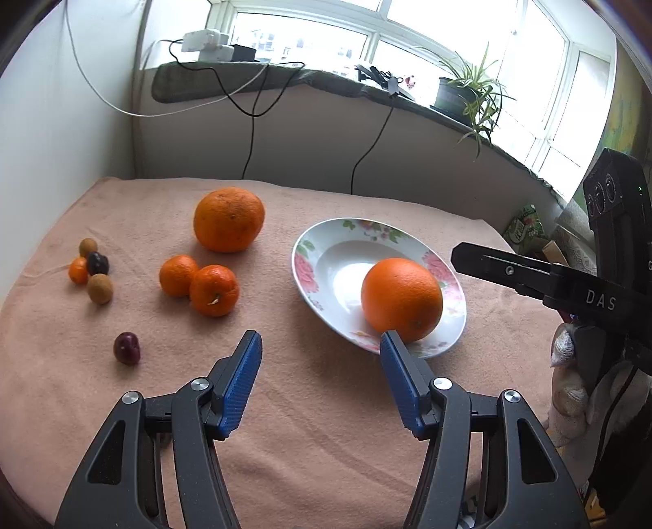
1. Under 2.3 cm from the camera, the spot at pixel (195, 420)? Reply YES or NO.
NO
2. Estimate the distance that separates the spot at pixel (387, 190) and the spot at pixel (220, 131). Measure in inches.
15.5 in
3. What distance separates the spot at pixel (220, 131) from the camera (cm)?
40.2 cm
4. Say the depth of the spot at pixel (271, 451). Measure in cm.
12.4 cm
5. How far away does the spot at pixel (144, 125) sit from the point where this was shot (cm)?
35.2 cm
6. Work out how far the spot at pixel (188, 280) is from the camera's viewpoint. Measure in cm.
18.4 cm
